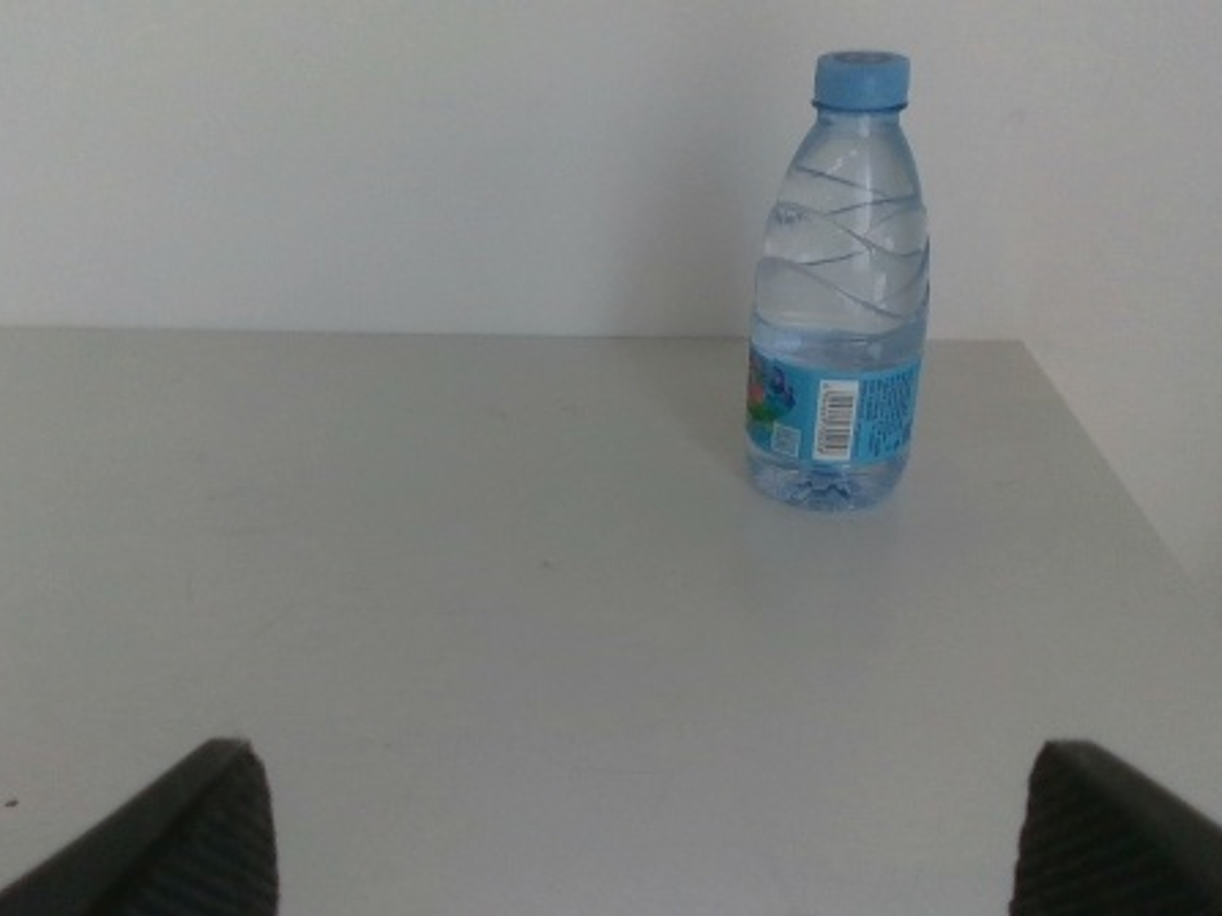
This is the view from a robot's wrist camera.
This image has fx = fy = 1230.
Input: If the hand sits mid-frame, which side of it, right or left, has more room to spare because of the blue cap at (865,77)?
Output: left
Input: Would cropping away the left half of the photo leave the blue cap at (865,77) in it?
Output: yes
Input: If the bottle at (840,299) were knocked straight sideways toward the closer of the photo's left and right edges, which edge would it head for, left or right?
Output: right
